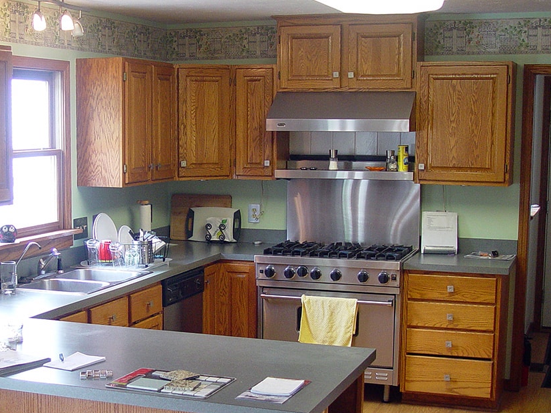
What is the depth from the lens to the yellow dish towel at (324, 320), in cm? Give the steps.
Edge pixels: (300, 318), (356, 323)
Physical size across the view ≈ 30.3 cm
Size in pixels = sqrt((356 - 300)^2 + (323 - 318)^2) = 56 px
Focal length ≈ 920 px
Distance = focal length * physical size / size in pixels = 920 * 30.3 / 56 = 497.8 cm
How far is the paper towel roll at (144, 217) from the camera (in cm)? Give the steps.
Edge pixels: (145, 200), (144, 230)
Physical size across the view ≈ 21.2 cm
Size in pixels = sqrt((145 - 144)^2 + (230 - 200)^2) = 30 px
Distance = focal length * physical size / size in pixels = 920 * 21.2 / 30 = 650.1 cm
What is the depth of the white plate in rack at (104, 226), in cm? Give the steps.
Edge pixels: (102, 212), (102, 240)
Physical size across the view ≈ 17.6 cm
Size in pixels = 240 - 212 = 28 px
Distance = focal length * physical size / size in pixels = 920 * 17.6 / 28 = 578.3 cm
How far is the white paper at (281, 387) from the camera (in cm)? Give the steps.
Edge pixels: (249, 390), (306, 382)
Physical size across the view ≈ 18.8 cm
Size in pixels = sqrt((306 - 249)^2 + (390 - 382)^2) = 58 px
Distance = focal length * physical size / size in pixels = 920 * 18.8 / 58 = 298.2 cm
